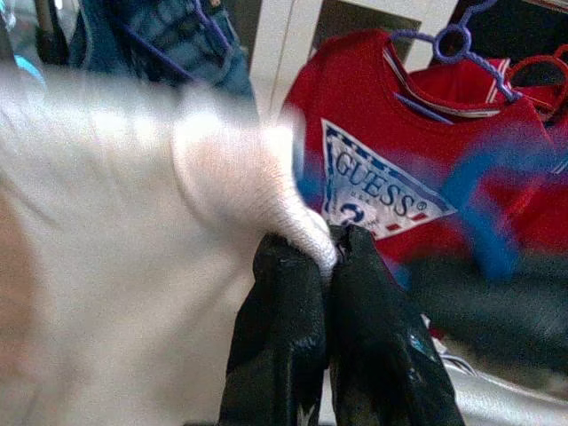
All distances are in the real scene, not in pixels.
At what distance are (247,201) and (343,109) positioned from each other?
44.3 cm

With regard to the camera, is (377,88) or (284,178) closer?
(284,178)

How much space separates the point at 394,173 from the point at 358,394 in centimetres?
46.0

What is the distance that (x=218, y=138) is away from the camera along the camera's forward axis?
0.085 m

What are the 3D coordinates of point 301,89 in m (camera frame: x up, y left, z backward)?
(0.173, -0.019, -0.506)

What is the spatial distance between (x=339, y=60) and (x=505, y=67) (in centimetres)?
20.1

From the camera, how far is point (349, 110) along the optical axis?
1.607 feet

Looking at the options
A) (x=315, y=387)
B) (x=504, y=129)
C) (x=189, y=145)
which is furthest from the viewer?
(x=504, y=129)

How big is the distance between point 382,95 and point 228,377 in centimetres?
46.2

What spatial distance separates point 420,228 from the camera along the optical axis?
50.0 cm

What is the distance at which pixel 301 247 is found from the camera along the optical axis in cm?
7.6

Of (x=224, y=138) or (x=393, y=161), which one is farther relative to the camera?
(x=393, y=161)

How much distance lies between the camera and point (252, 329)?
0.208ft

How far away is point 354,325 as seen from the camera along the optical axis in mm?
64

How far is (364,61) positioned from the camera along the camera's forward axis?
18.25 inches

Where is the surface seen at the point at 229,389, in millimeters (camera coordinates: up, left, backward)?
(-29, 10, -59)

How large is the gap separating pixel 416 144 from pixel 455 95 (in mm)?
75

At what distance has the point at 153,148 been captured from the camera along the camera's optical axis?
0.096 metres

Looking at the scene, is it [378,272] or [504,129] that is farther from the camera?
[504,129]

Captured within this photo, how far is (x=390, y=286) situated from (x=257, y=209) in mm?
31

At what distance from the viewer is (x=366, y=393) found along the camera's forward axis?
6.1 cm

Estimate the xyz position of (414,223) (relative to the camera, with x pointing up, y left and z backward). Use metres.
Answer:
(-0.015, -0.176, -0.502)

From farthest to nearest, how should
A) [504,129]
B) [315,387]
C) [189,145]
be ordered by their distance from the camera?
1. [504,129]
2. [189,145]
3. [315,387]
